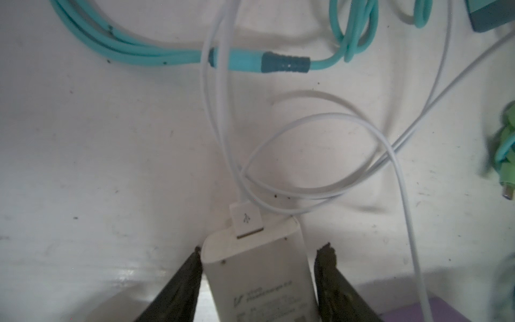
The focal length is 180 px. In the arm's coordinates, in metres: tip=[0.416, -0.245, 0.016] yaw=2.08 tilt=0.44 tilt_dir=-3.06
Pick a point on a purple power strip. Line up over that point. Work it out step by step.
Purple power strip: pixel (440, 304)
Going straight down, the gripper lands at: (255, 261)
Gap right in the picture ≈ 0.126 m
Gap up in the picture ≈ -0.044 m
Picture right, in the arm's axes = (cos(yaw), sin(yaw)) = (cos(2.08), sin(2.08)) = (-0.487, 0.873)
Picture up, in the arm's axes = (-sin(yaw), cos(yaw)) = (-0.873, -0.487)
Move = gap right × picture right + gap up × picture up = 0.126 × (-0.487, 0.873) + (-0.044) × (-0.873, -0.487) = (-0.023, 0.131) m
Target = tip + move = (0.416, -0.245) + (-0.023, 0.131) = (0.393, -0.114) m
Distance to move = √((-0.023)² + 0.131²) = 0.133 m
Lined up before moving (within 0.02 m)? 0.133 ≥ 0.02, so no
